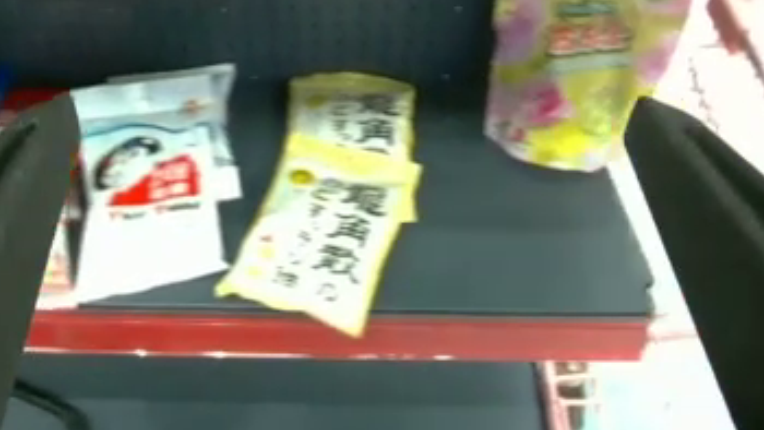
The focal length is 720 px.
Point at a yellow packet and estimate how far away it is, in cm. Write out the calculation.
Location: (337, 201)
Edges: (262, 208), (384, 256)
Apparent span = √((384 − 262)² + (256 − 208)²) = 131 px
Real span ≈ 12.1 cm
Distance = focal length × real span / apparent span = 720 × 12.1 / 131 = 66.5 cm
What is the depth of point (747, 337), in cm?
9.0
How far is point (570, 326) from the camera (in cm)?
62.5
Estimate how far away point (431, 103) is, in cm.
78.3
